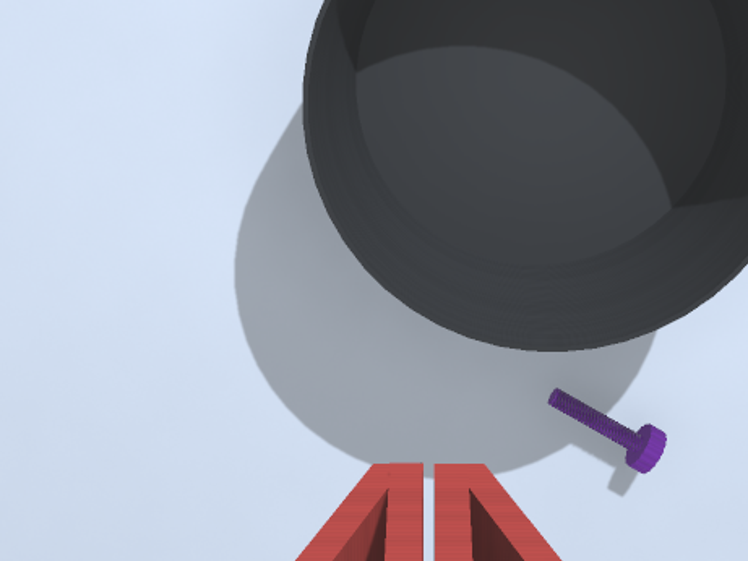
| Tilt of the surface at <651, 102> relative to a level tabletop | 0° |
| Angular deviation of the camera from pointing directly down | 16° |
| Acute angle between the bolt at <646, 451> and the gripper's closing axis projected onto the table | 31° |
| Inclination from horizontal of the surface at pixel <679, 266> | 80° |
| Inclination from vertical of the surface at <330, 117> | 11° |
